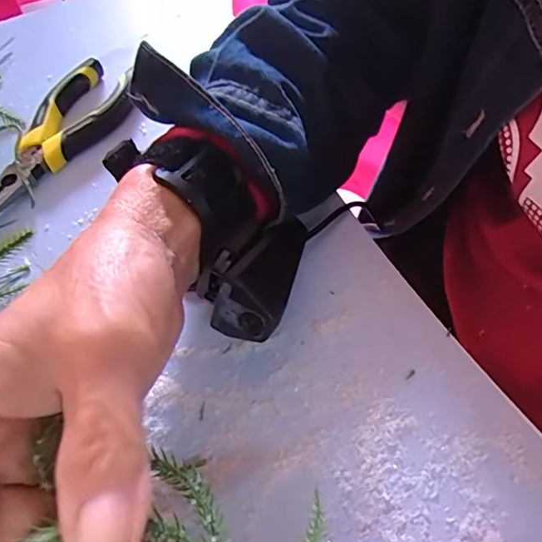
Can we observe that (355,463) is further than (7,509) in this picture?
Yes

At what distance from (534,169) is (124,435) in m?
0.193

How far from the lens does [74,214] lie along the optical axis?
0.299m

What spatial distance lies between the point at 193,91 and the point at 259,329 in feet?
0.351

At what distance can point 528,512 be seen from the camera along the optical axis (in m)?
0.194

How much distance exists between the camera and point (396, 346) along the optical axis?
23.9 cm

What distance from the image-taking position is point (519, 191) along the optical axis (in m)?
0.219

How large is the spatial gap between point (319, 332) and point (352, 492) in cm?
7.6

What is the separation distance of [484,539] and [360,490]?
1.95 inches

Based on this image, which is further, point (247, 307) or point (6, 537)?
point (247, 307)

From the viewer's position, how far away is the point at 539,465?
203 millimetres

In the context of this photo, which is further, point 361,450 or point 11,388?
point 361,450

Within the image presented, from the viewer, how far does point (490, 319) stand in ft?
0.988

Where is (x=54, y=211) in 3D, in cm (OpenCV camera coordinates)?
(-13.4, -3.7, 30.2)

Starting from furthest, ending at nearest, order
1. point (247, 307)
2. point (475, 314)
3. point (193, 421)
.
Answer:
point (475, 314) > point (193, 421) > point (247, 307)

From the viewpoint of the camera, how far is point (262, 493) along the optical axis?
20.6 centimetres

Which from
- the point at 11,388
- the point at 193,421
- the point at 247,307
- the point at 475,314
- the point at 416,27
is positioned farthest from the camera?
the point at 475,314

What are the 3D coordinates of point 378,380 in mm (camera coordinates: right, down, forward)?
(51, 52, 230)

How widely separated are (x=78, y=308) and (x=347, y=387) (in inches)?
5.29

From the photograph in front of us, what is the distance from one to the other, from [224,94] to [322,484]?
18.0cm

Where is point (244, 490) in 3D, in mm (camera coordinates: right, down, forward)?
(-11, 94, 207)

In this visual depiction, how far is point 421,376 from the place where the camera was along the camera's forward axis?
229 mm

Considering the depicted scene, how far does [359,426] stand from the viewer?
0.219 meters
